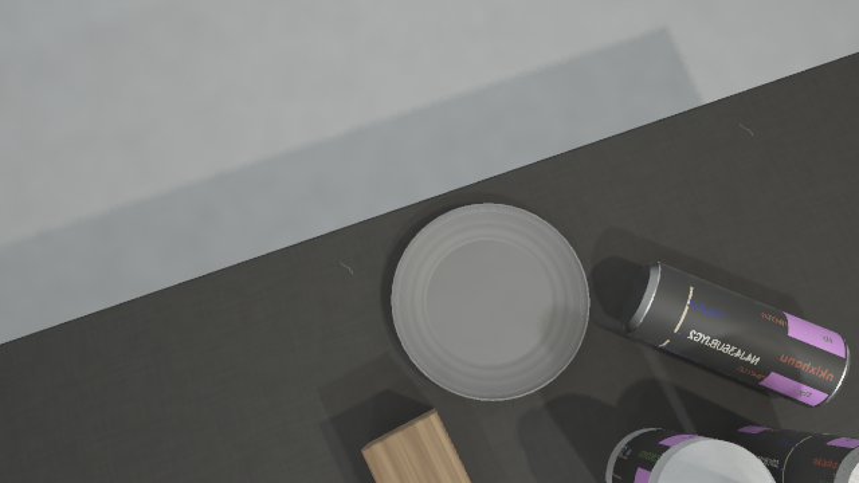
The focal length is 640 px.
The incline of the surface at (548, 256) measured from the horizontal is 21 degrees.
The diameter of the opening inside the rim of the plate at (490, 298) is 13.6 centimetres.
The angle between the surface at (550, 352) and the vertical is 68 degrees.
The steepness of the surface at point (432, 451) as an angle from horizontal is 0 degrees.
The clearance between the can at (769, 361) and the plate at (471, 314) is 2.2 centimetres.
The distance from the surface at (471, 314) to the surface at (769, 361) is 19.3 centimetres.
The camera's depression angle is 77 degrees.
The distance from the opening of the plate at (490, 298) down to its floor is 1.2 centimetres.
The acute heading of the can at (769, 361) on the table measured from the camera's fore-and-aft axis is 67 degrees.
